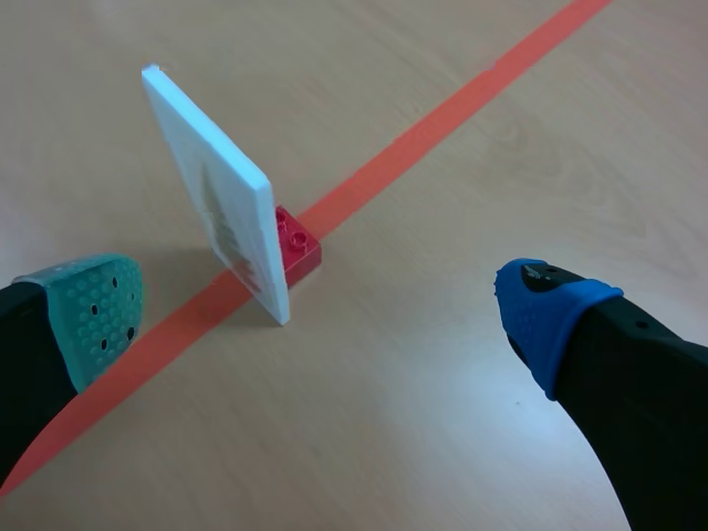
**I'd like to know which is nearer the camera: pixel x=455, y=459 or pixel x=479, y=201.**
Pixel x=455, y=459.

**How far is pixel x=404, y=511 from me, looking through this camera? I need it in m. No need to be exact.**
0.19 m.

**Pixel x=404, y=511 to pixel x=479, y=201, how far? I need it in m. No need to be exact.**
0.17 m.

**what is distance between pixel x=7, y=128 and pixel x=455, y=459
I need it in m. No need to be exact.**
0.33 m.

